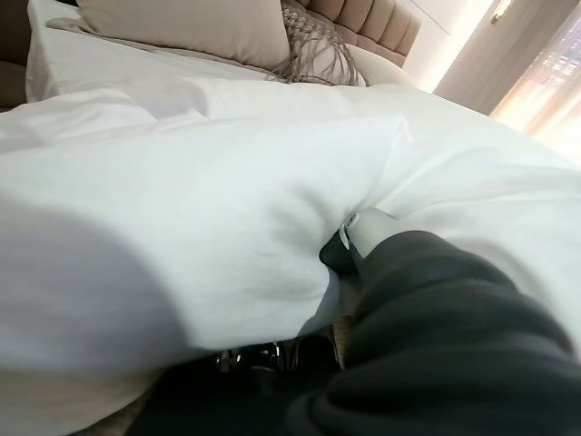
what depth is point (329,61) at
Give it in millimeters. About 949 mm
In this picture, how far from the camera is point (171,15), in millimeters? About 645 mm
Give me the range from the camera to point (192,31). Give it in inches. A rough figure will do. About 27 in
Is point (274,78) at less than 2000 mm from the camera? Yes
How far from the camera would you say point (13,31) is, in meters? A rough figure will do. About 0.67 m
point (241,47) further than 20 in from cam Yes
